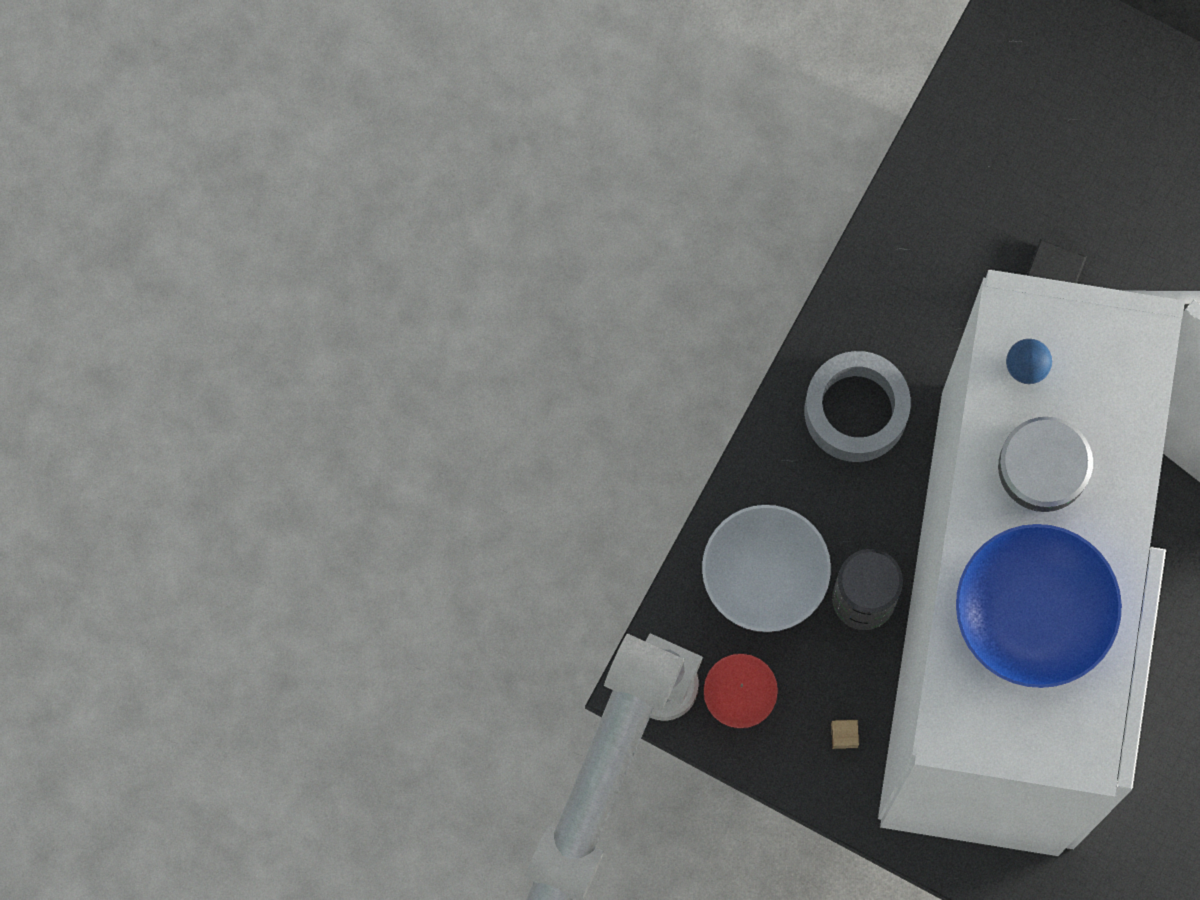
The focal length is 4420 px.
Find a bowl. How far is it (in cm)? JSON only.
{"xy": [766, 568], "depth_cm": 461.6}
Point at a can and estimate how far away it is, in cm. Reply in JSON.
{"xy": [1045, 464], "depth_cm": 407.7}
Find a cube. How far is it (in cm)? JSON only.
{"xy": [844, 734], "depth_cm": 456.0}
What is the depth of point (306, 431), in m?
5.543
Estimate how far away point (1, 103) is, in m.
5.627
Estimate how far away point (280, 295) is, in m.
5.578
